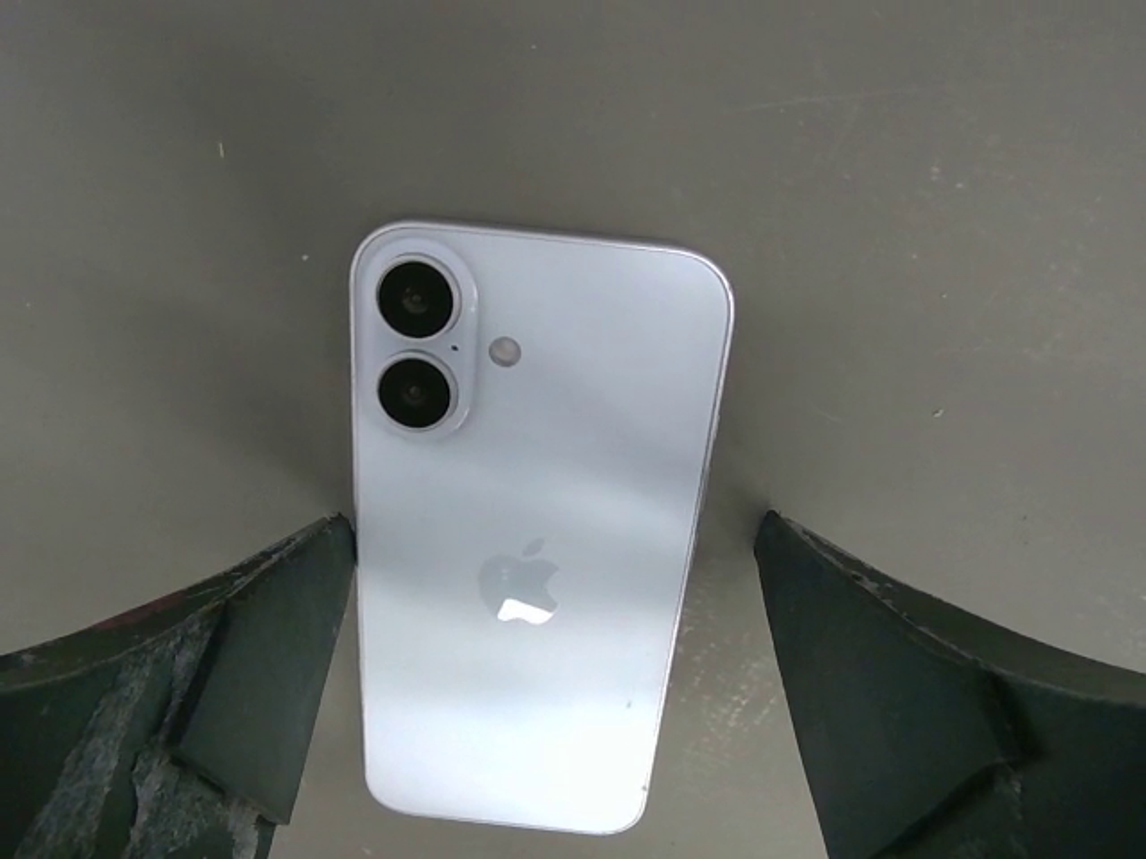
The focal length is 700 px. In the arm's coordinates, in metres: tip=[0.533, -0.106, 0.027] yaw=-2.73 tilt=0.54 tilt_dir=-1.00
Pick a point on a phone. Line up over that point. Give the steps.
Phone: at (539, 374)
Spot straight below the gripper: (555, 528)
Error right in the image ≈ -0.004 m
Error up in the image ≈ 0.033 m
Image right, in the arm's axes = (cos(yaw), sin(yaw)) = (cos(-2.73), sin(-2.73)) = (-0.916, -0.400)
Image up, in the arm's axes = (-sin(yaw), cos(yaw)) = (0.400, -0.916)
Move = error right · image right + error up · image up = -0.004 · (-0.916, -0.400) + 0.033 · (0.400, -0.916) = (0.017, -0.029) m
New position = tip + move = (0.533, -0.106) + (0.017, -0.029) = (0.550, -0.135) m
Length of the move = √(0.017² + (-0.029)²) = 0.034 m
Lined up before the move (within 0.02 m)? 0.034 ≥ 0.02, so no
